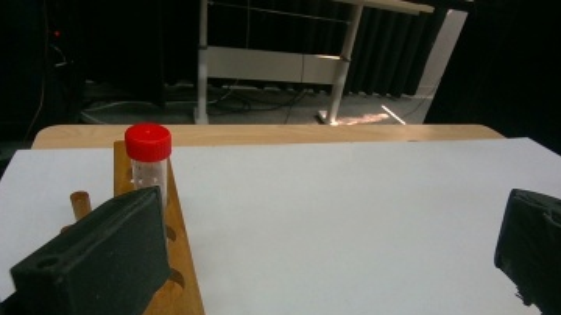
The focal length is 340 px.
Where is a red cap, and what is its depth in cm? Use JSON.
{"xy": [147, 134], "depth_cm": 16.1}
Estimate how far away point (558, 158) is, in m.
0.596
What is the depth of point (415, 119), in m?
2.349
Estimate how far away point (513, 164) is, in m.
0.537
